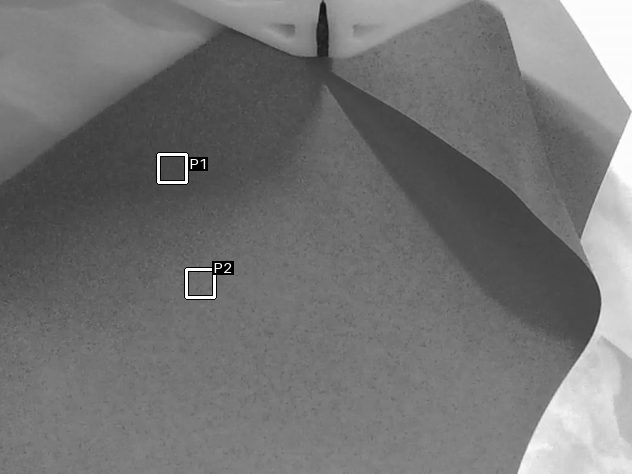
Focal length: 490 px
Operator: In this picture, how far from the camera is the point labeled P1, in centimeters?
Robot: 6.9 centimeters
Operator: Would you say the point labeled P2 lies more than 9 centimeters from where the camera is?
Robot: nope
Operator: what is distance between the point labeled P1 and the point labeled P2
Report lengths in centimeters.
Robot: 1.7 centimeters
